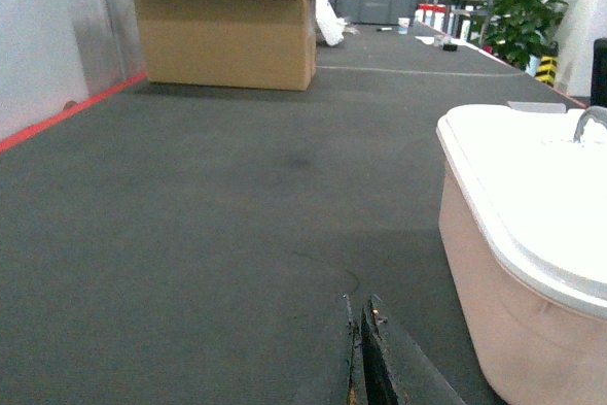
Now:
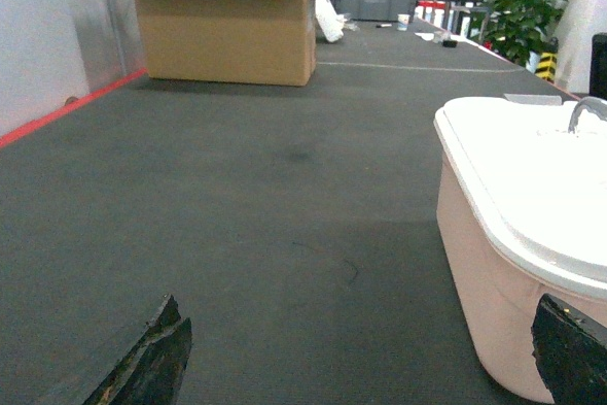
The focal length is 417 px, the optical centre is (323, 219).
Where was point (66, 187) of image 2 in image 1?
[64, 193]
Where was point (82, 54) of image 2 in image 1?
[82, 58]
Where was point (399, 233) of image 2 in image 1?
[401, 242]
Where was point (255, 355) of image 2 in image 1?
[255, 369]
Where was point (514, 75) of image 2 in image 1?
[516, 80]
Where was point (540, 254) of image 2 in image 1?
[549, 272]
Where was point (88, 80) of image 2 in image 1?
[88, 85]
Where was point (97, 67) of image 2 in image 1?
[96, 71]
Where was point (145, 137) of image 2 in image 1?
[144, 142]
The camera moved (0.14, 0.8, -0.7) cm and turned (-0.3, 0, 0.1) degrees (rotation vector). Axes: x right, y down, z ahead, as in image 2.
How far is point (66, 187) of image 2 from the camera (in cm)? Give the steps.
In image 1: (64, 193)
Lens distortion: small
Corrected for the turn = (64, 193) rotated by (0.3, 0, -0.1) degrees = (64, 191)
Parallax in y = 191 - 187 = 4 px, too small to triangulate
Depth by eye ≈ 61.6 cm
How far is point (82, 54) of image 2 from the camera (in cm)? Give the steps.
In image 1: (82, 58)
Lens distortion: small
Corrected for the turn = (82, 58) rotated by (0.3, 0, -0.1) degrees = (81, 56)
Parallax in y = 56 - 54 = 2 px, too small to triangulate
Depth by eye ≈ 102.6 cm
